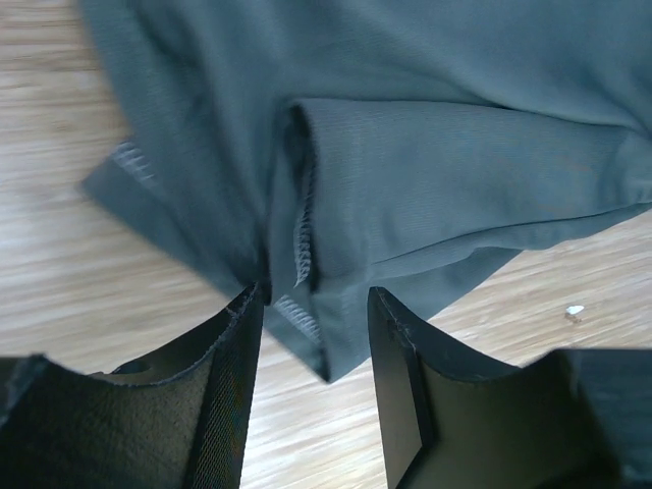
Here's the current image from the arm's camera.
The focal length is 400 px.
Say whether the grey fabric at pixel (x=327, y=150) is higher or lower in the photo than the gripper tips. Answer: higher
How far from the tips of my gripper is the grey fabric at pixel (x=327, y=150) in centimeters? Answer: 5.3 cm
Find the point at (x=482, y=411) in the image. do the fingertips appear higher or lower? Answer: higher
